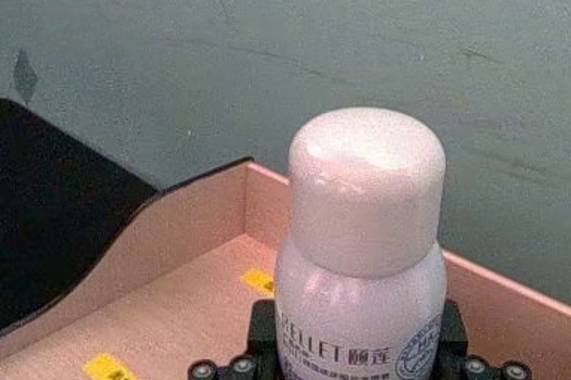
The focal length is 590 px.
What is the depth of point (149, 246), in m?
0.340
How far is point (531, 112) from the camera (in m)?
0.343
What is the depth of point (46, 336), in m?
0.300
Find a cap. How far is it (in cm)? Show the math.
Pixel: (366, 166)
Edge pixels: (367, 108), (367, 276)
Apparent span = 276 - 108 = 168 px
Actual span ≈ 3.5 cm
Distance = focal length * actual span / apparent span = 590 * 3.5 / 168 = 12.3 cm
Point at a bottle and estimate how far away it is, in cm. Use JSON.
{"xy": [358, 271], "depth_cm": 12.0}
